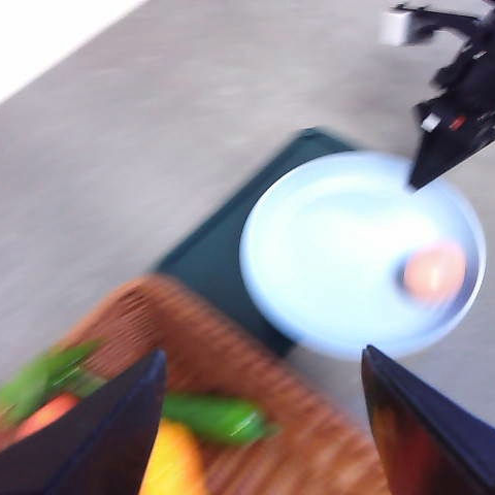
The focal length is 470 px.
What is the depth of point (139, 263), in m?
0.50
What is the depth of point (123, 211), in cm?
53.9
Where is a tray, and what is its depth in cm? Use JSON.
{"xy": [321, 454], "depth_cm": 34.5}
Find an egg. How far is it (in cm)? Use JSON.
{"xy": [435, 270], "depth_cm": 39.5}
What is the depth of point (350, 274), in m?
0.41
